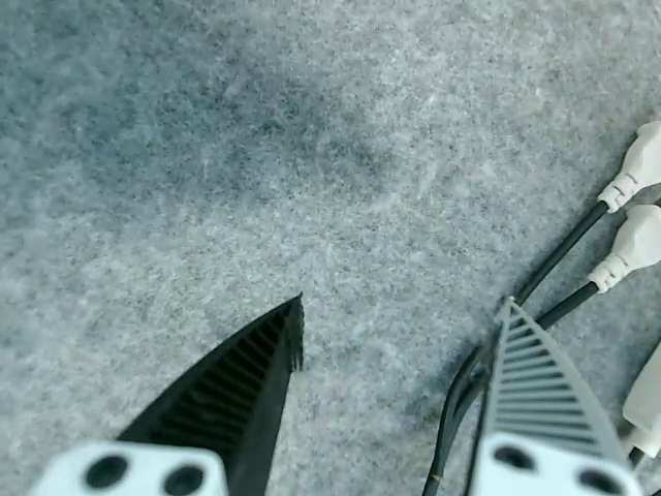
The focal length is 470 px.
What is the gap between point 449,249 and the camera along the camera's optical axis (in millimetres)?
232

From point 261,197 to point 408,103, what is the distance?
0.087 meters

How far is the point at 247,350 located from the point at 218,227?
11.8 cm

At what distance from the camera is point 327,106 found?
22.8 cm

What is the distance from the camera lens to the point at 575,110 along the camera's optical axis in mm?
245

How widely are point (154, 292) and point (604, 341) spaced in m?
0.227

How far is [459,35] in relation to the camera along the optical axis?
0.784ft

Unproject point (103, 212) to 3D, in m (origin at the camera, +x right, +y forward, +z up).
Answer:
(-0.105, 0.217, 0.018)

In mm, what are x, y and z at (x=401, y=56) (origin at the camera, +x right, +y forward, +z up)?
(35, 234, 97)

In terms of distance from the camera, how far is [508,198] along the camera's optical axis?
0.236 m

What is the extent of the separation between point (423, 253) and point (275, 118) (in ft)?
0.320

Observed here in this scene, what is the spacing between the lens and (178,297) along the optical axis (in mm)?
214

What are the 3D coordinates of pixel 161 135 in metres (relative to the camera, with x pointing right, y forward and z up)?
(-0.079, 0.217, 0.054)

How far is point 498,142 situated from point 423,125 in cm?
3.9

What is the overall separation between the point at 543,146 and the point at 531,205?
0.032m

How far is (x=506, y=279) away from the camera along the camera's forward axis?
23.3cm

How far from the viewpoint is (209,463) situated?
7.5 cm

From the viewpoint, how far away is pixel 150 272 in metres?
0.215
